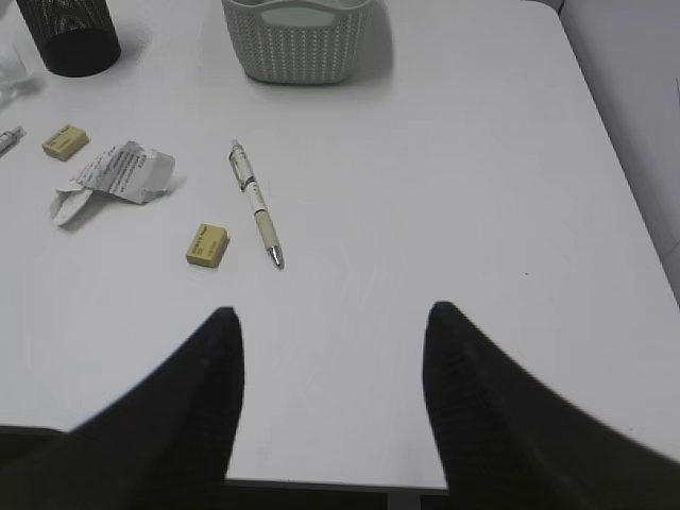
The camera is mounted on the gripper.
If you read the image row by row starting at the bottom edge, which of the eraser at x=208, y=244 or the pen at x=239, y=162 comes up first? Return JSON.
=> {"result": "the eraser"}
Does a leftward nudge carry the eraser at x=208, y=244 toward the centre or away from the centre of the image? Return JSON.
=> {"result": "away from the centre"}
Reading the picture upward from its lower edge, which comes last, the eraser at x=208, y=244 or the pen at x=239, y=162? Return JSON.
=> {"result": "the pen"}
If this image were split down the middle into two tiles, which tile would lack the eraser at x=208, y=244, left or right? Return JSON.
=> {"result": "right"}
